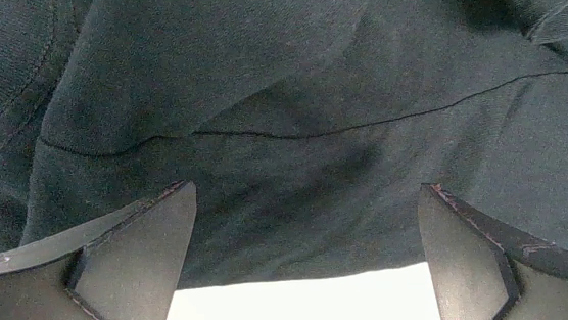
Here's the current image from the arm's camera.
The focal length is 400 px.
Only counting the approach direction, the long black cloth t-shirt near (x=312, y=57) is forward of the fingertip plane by 0.03 m.
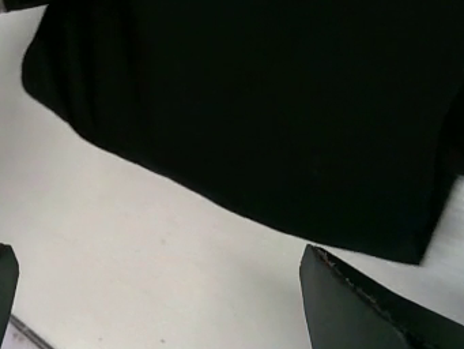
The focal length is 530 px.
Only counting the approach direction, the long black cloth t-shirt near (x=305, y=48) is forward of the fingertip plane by 0.15 m.
